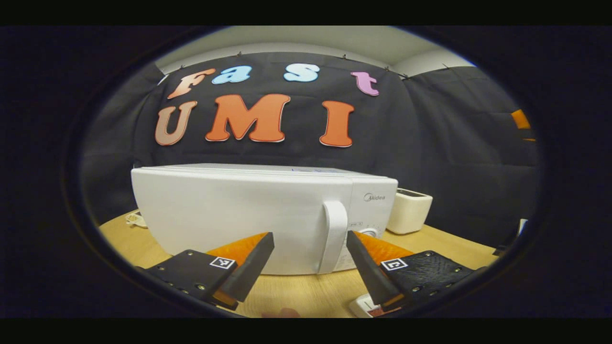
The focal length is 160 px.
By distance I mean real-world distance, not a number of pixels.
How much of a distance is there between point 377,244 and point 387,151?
0.811 m

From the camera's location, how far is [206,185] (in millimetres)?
160

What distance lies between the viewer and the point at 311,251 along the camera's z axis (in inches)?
7.84

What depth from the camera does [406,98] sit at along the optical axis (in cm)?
82.7

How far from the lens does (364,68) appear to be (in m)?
0.806

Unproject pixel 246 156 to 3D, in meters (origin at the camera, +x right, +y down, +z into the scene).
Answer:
(-0.272, -0.092, 0.657)

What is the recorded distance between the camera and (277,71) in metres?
0.668

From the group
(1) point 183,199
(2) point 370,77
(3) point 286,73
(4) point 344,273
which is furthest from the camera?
(2) point 370,77

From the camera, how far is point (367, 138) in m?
0.756

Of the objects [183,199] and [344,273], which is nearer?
[183,199]

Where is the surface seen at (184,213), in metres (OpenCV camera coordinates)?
(-0.171, 0.062, 0.159)

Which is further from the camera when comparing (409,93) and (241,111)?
(409,93)

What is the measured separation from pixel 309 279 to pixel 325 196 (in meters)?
0.174

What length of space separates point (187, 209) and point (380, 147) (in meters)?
0.876

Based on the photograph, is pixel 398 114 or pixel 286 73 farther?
pixel 398 114

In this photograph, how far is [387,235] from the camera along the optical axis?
402 mm

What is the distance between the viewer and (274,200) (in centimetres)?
17.7

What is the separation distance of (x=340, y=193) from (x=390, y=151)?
0.767m

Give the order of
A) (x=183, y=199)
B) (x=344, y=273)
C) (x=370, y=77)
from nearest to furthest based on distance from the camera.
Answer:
(x=183, y=199), (x=344, y=273), (x=370, y=77)

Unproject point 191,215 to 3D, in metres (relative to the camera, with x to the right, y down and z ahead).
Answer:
(-0.160, 0.065, 0.161)

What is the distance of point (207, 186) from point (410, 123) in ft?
3.759

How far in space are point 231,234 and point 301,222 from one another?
3.89 inches

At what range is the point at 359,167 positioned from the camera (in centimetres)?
75.5
